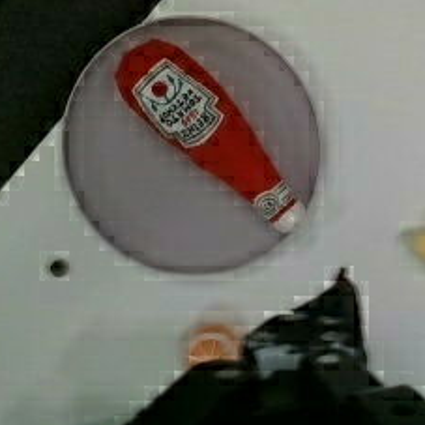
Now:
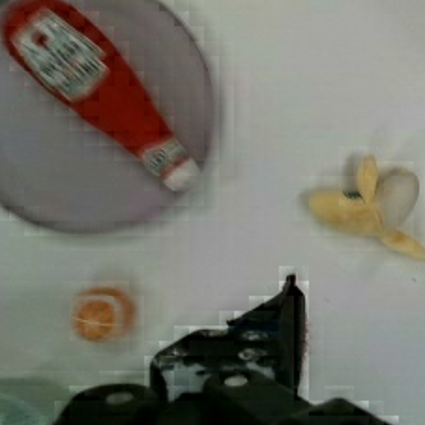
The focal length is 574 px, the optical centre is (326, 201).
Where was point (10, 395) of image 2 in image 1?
out of view
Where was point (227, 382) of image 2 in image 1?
on the gripper
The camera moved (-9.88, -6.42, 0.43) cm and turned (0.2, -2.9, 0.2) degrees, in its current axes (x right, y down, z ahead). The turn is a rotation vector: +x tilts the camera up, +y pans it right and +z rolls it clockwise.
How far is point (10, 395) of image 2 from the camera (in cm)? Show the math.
Same point in image 1: out of view, so can't triangulate
Estimated depth ≈ 52.0 cm
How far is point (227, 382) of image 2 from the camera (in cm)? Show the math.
Same point in image 1: it moves with the camera, so can't triangulate
Estimated depth ≈ 10.0 cm
